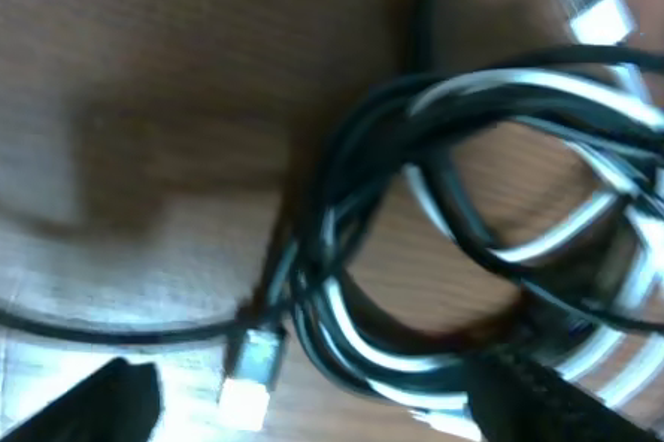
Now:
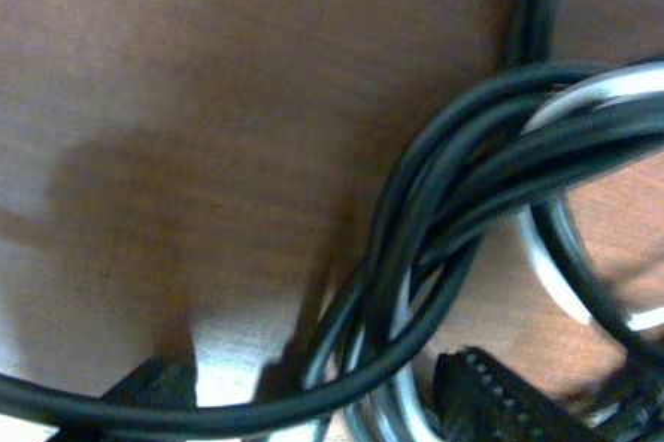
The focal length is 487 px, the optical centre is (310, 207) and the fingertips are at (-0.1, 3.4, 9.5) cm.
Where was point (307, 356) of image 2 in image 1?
[268, 284]
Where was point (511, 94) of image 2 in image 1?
[401, 91]
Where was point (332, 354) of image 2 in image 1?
[287, 285]
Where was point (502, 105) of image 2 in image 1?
[394, 99]
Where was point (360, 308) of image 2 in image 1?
[305, 247]
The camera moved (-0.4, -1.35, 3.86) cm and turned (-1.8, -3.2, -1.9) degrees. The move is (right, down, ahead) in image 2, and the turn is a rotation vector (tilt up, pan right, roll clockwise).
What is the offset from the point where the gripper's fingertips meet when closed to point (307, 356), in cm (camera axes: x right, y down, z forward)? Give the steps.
Same point in image 1: (268, 284)
Lens distortion: small
Corrected for the turn = (268, 284) rotated by (1.8, 3.2, 1.9) degrees = (293, 267)
Disparity in y = 267 - 356 = -89 px
Pixels from centre = 267 - 207 = 60 px
Depth = (focal length × move down - pixels from centre × move ahead) / disparity = (487 × (-1.35) - 60 × 3.86) / (-89) = (-657.45 - 231.6) / (-89) = -889.05 / (-89) = 10.0 cm
Right of the camera = (x - centre x) × depth / focal length = (307 - 310) × 10.0 / 487 = -0.1 cm
Down from the camera = (y - centre y) × depth / focal length = (356 - 207) × 10.0 / 487 = 3.1 cm
From the fingertips = (right, down, depth) - fingertips = (-0.1, 3.1, 10.0) - (-0.1, 3.4, 9.5) = (0.0, -0.3, 0.5) cm
Between the fingers? maybe
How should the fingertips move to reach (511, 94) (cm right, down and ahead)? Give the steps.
Same point in image 1: (401, 91)
Lens distortion: small
Corrected for the turn = (401, 91) rotated by (1.8, 3.2, 1.9) degrees = (434, 77)
Disparity in x = 434 - 511 = -77 px
Pixels from centre = 434 - 310 = 124 px
Depth = (focal length × move right - pixels from centre × move ahead) / disparity = (487 × (-0.4) - 124 × 3.86) / (-77) = (-194.8 - 478.64) / (-77) = -673.44 / (-77) = 8.7 cm
Right of the camera = (x - centre x) × depth / focal length = (511 - 310) × 8.7 / 487 = 3.6 cm
Down from the camera = (y - centre y) × depth / focal length = (94 - 207) × 8.7 / 487 = -2.0 cm
From the fingertips = (right, down, depth) - fingertips = (3.6, -2.0, 8.7) - (-0.1, 3.4, 9.5) = (3.7, -5.4, -0.8) cm
Between the fingers? no
